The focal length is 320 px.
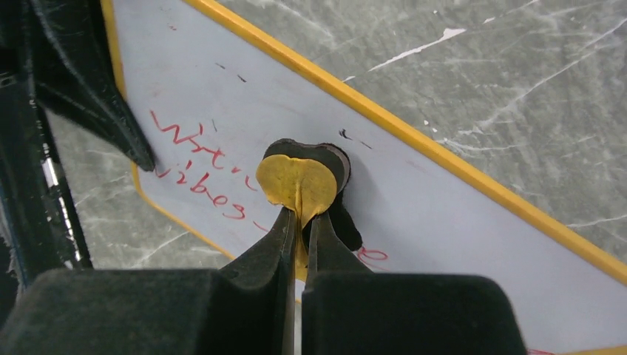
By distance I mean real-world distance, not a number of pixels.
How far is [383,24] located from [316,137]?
221mm

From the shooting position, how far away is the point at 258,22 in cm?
32.8

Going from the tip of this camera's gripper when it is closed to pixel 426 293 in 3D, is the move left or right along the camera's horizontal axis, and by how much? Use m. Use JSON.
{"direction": "right", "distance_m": 0.016}

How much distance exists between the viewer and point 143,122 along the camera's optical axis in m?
0.205

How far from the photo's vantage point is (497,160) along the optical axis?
0.296 m

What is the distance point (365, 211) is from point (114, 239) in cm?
28.5

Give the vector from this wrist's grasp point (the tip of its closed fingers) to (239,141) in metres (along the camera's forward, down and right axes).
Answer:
(0.032, -0.038, -0.039)

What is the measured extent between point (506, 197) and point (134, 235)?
330mm

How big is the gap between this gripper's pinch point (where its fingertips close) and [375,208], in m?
0.036

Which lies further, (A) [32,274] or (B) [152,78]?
(A) [32,274]

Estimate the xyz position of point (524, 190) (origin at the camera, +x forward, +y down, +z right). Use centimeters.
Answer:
(29.2, 1.3, 18.8)

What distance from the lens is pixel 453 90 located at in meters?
0.305

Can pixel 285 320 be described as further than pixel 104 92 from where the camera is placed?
No

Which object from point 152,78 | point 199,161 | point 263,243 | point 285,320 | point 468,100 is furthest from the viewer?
point 468,100

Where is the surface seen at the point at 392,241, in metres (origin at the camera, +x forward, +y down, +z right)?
(0.170, 0.035, 0.039)

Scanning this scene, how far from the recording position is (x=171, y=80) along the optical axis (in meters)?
0.172

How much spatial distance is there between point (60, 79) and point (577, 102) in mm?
407

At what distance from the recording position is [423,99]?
30.6 centimetres

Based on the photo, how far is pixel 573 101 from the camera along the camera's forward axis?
29.4cm

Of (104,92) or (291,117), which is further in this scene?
(104,92)

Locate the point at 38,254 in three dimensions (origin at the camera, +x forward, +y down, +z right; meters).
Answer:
(0.327, 0.080, -0.290)

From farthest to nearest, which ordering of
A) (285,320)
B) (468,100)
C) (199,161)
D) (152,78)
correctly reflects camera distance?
1. (468,100)
2. (199,161)
3. (152,78)
4. (285,320)

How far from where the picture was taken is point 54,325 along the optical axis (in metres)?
0.030

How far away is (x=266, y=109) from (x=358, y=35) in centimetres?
20.4

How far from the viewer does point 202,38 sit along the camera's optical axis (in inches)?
5.75

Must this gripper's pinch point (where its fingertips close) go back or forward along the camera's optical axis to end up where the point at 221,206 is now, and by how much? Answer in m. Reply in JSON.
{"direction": "forward", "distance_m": 0.082}

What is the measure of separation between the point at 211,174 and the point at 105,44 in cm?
9.3
